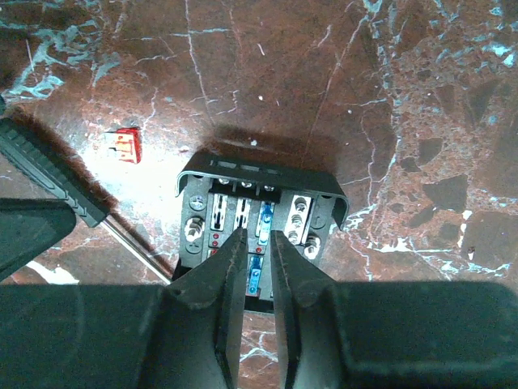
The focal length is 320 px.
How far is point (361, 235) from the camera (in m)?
0.20
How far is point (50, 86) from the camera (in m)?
0.17
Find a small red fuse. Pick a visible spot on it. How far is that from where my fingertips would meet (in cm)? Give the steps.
Where the fingertips would meet: at (249, 235), depth: about 14.9 cm
Small red fuse: at (123, 141), depth: about 17.8 cm
Ahead = object depth - fingertip depth = 17.8 - 14.9 = 2.9 cm
Right of the fingertips: about -7.2 cm
Down from the fingertips: about -4.9 cm
Distance = sqrt(ahead^2 + right^2 + down^2) = sqrt(2.9^2 + (-7.2)^2 + (-4.9)^2) = 9.2 cm
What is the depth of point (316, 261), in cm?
19.4
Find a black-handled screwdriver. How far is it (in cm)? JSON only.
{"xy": [22, 147], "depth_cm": 16.7}
